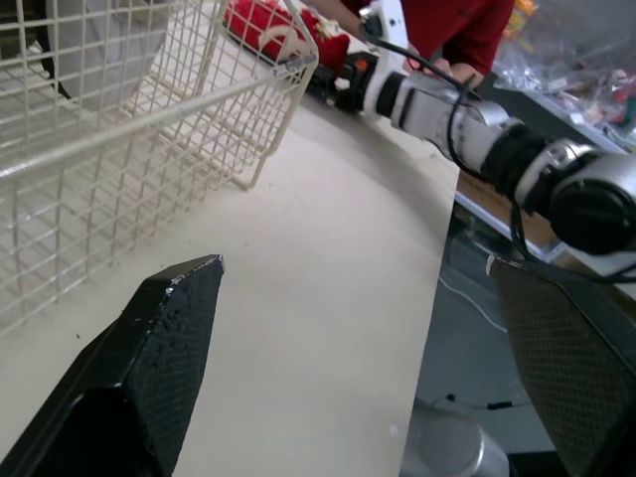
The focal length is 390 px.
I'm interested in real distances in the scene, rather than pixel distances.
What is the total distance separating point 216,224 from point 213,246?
0.76 inches

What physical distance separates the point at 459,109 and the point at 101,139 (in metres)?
0.33

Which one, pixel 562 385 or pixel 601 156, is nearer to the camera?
pixel 562 385

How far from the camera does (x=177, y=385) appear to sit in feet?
0.23

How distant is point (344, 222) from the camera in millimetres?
310

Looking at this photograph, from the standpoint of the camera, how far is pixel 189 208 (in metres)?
0.24

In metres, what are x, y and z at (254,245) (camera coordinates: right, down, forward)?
(-0.043, 0.004, 0.250)

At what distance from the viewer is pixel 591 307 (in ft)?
0.22

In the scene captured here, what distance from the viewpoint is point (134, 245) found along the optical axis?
0.21m

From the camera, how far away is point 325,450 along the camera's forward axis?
0.598 ft

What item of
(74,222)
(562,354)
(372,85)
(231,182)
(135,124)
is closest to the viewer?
(562,354)

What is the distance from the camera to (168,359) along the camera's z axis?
68mm

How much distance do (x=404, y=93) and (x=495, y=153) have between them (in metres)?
0.11

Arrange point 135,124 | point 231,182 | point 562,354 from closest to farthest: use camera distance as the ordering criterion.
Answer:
point 562,354
point 135,124
point 231,182

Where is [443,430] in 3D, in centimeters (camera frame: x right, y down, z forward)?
(11.4, 18.0, 36.9)

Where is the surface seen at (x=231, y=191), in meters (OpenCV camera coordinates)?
(-0.063, -0.034, 0.272)

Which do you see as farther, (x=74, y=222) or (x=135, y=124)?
(x=74, y=222)

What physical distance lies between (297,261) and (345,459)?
11.8 cm

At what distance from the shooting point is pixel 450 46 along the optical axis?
2.892ft

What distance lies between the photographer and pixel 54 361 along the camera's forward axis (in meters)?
0.16

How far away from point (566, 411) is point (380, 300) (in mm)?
198

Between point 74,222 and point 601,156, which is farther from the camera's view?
point 601,156

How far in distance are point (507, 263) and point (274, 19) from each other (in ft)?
1.31
